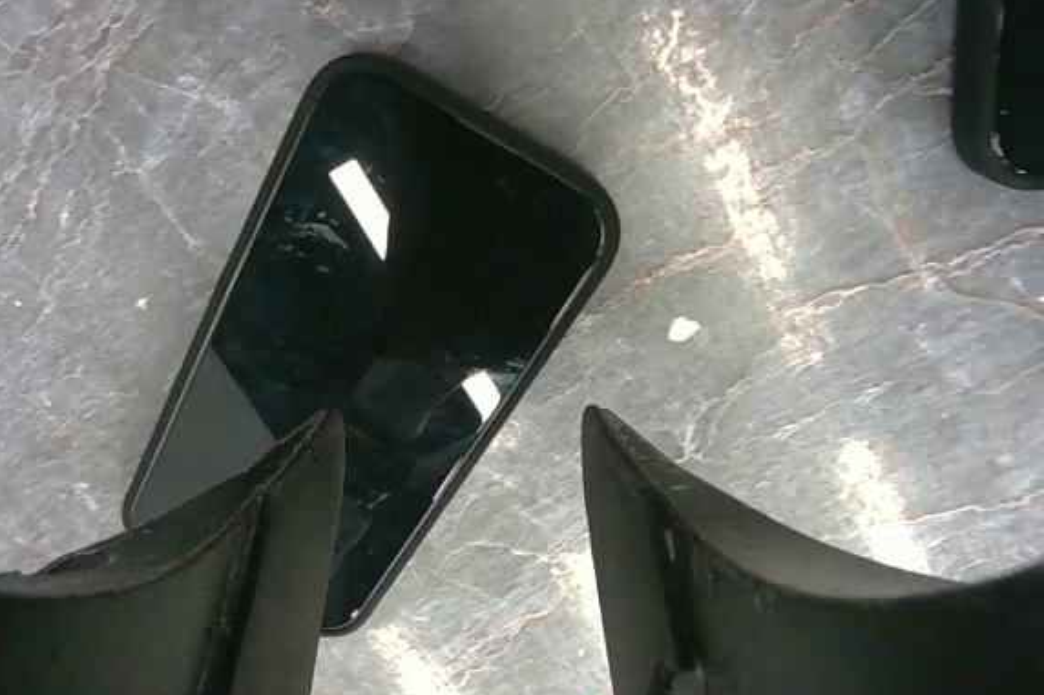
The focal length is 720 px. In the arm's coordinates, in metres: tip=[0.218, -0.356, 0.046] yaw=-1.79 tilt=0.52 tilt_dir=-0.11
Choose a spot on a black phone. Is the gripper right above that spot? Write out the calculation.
Black phone: at (389, 316)
Spot straight below the gripper: (470, 379)
Offset right in the image ≈ -0.019 m
Offset up in the image ≈ 0.015 m
Image right, in the arm's axes = (cos(yaw), sin(yaw)) = (cos(-1.79), sin(-1.79)) = (-0.217, -0.976)
Image up, in the arm's axes = (-sin(yaw), cos(yaw)) = (0.976, -0.217)
Move = offset right * image right + offset up * image up = -0.019 * (-0.217, -0.976) + 0.015 * (0.976, -0.217) = (0.019, 0.015) m
Goal = tip + move = (0.218, -0.356) + (0.019, 0.015) = (0.237, -0.341) m
Distance to move = sqrt(0.019^2 + 0.015^2) = 0.024 m
Lined up (within 0.02 m)? 0.024 >= 0.02, so no
